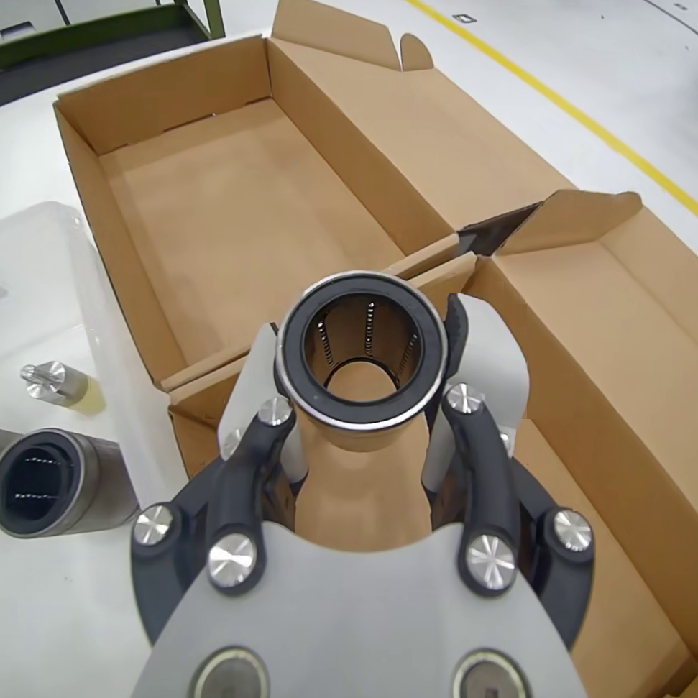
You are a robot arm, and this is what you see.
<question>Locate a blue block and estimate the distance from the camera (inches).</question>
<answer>Not found</answer>
